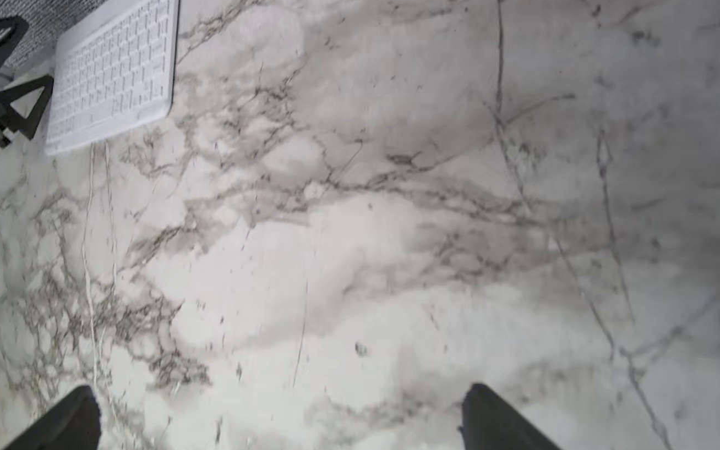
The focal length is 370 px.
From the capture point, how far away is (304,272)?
0.716 ft

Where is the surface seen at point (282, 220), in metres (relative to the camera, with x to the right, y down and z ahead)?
(-0.051, -0.003, 0.230)

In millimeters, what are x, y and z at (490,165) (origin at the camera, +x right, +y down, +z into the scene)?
(56, -26, 182)

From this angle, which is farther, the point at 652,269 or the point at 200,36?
the point at 200,36

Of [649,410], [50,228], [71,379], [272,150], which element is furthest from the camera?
[50,228]

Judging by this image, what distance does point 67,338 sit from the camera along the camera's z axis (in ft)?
1.085

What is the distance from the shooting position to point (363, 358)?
198 millimetres

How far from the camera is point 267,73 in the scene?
0.250 meters

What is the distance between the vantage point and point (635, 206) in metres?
0.161

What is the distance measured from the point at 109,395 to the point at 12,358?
23.1cm

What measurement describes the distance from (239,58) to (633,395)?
0.275 m

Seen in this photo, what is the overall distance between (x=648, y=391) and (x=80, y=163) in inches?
18.64

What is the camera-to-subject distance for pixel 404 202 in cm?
19.7

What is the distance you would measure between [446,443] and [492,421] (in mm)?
97

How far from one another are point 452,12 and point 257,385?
224 millimetres

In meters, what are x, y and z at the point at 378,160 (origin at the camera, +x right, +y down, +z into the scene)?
(0.008, -0.033, 0.206)

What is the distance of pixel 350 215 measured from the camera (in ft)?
0.687

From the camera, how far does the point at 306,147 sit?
228 mm

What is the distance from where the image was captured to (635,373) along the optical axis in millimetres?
156

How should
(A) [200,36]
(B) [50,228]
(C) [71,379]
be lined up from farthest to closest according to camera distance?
(B) [50,228]
(C) [71,379]
(A) [200,36]

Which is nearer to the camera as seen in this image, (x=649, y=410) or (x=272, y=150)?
(x=649, y=410)

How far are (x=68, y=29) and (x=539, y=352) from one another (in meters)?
0.598
